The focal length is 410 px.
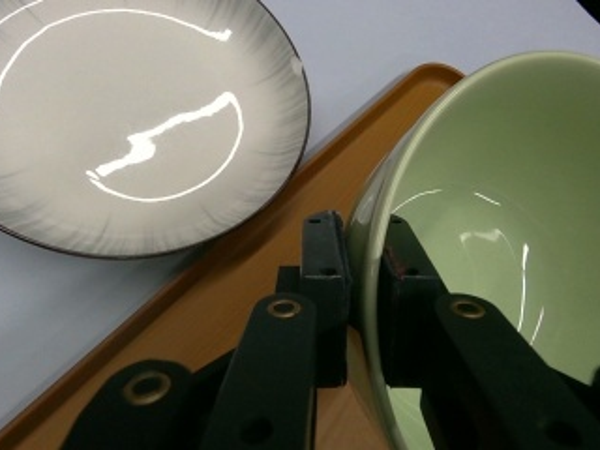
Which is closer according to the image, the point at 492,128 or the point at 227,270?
the point at 492,128

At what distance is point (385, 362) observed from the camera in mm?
84

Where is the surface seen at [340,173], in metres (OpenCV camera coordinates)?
(0.029, -0.037, 0.291)

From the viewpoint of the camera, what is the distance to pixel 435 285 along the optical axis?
0.08 meters

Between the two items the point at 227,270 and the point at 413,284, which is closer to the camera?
the point at 413,284

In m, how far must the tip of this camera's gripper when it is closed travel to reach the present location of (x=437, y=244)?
0.09

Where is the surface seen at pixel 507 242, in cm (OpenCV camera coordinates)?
(9.8, 0.8, 18.8)

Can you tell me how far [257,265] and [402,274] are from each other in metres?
0.18

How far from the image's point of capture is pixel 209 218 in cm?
24.2

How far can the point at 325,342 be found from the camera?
81 millimetres

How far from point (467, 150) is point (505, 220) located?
42 millimetres

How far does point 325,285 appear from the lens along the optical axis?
0.263ft

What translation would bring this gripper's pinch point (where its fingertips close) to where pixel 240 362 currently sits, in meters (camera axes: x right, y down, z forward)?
(-0.022, 0.013, -0.052)

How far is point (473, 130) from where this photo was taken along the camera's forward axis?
162mm

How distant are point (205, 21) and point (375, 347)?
28.9 centimetres

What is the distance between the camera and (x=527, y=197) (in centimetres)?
18.3

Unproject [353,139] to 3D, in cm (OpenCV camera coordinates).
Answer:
(4.0, -6.3, 30.2)

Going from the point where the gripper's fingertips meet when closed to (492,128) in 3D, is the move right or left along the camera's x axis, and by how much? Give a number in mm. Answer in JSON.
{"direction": "right", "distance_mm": 65}

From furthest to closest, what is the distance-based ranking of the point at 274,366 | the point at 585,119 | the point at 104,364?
the point at 104,364 → the point at 585,119 → the point at 274,366

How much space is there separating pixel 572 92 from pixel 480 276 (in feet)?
0.28

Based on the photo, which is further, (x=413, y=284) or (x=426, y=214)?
(x=426, y=214)

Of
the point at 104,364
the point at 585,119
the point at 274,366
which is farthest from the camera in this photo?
the point at 104,364

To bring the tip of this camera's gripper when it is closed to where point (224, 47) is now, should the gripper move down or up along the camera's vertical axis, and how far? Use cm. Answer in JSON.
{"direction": "up", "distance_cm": 13.7}

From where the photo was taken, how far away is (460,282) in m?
0.18

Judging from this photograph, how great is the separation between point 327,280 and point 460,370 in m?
0.03

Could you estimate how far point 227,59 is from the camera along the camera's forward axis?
0.30 m

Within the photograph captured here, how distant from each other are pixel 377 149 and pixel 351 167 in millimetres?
29
